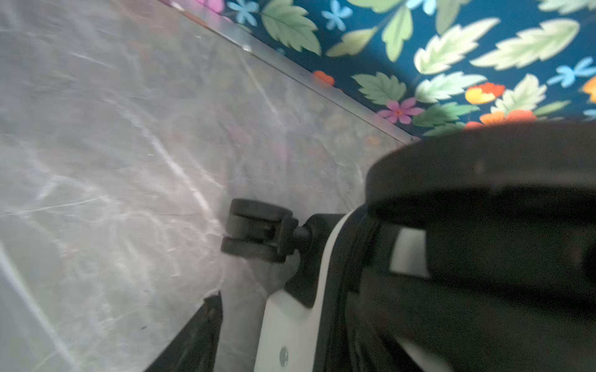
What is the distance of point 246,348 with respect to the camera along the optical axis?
20.1cm

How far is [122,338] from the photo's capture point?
0.535 feet

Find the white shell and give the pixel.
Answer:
[291,321]

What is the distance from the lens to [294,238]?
0.519 feet

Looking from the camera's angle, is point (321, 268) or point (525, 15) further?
point (525, 15)

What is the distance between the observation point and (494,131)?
4.4 cm

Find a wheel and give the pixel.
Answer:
(258, 230)

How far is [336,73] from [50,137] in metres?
0.298

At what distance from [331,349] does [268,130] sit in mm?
203

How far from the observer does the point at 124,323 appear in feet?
0.542

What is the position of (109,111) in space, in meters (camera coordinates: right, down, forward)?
(-0.153, -0.061, 0.180)

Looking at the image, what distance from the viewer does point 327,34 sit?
0.788 feet

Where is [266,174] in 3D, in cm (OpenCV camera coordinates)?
(-2.3, -1.3, 23.4)

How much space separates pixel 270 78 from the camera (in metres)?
0.257

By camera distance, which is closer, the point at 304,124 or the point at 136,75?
the point at 136,75

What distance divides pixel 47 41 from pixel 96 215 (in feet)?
0.457

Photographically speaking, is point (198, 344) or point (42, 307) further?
point (42, 307)

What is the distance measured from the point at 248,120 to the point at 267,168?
5.4 centimetres

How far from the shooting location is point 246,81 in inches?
9.51
